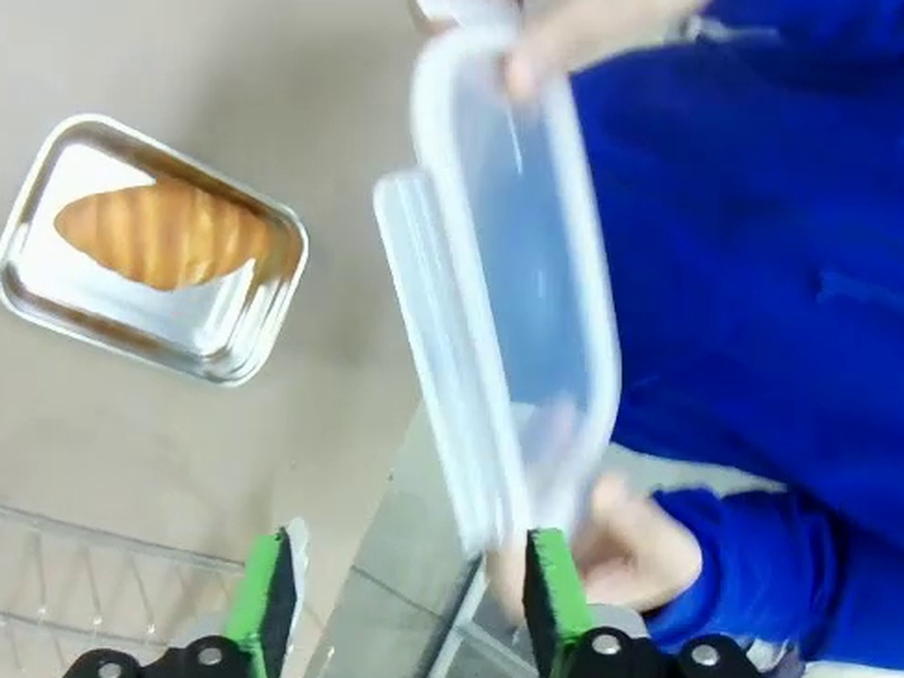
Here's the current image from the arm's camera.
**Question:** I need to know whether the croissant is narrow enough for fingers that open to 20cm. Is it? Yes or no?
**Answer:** Yes.

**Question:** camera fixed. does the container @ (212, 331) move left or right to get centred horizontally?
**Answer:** Right.

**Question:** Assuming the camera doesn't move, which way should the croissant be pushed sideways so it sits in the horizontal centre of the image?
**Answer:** Right.

